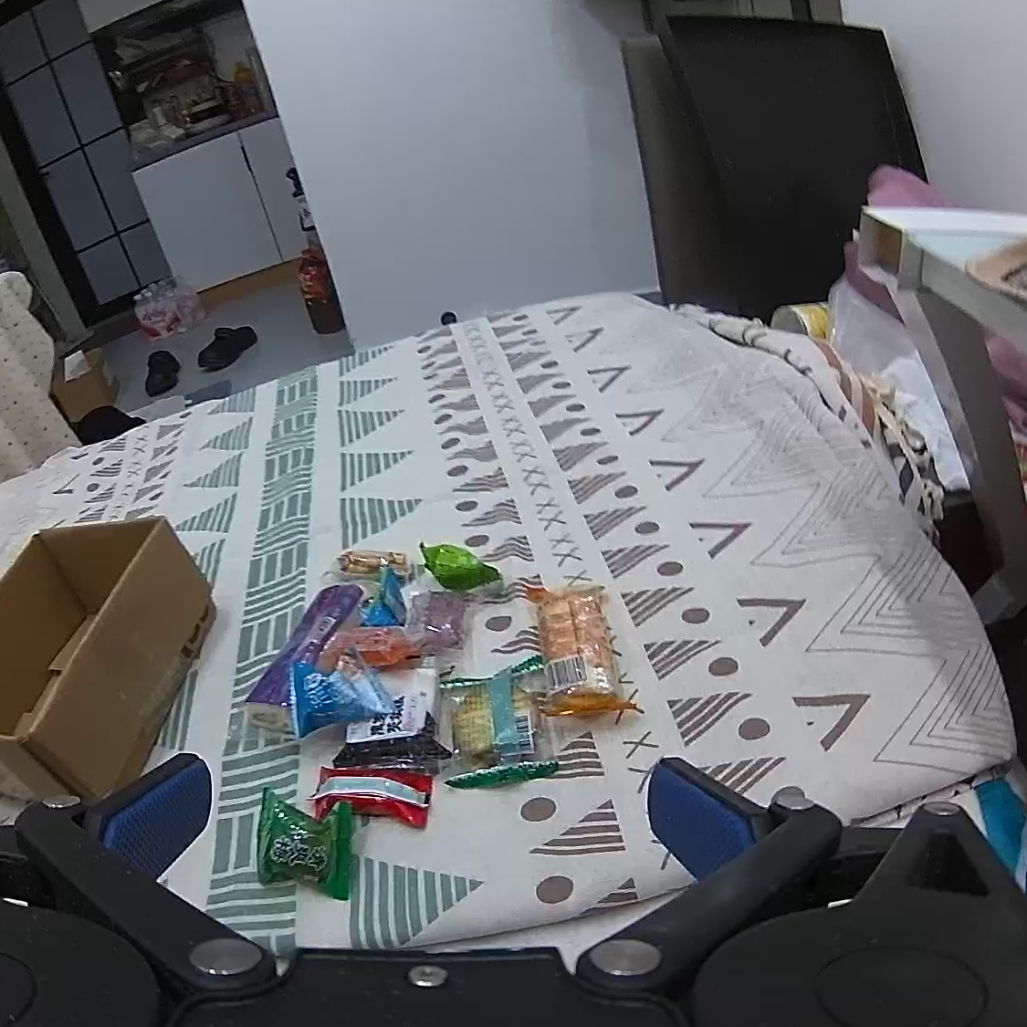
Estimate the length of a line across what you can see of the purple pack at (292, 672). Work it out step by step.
Real span ~ 11.1 cm
Endpoints: (262, 727), (342, 584)
Apparent span = sqrt((342 - 262)**2 + (727 - 584)**2) = 164 px
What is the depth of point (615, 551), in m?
0.461
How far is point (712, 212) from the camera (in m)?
0.675
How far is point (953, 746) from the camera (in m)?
0.275
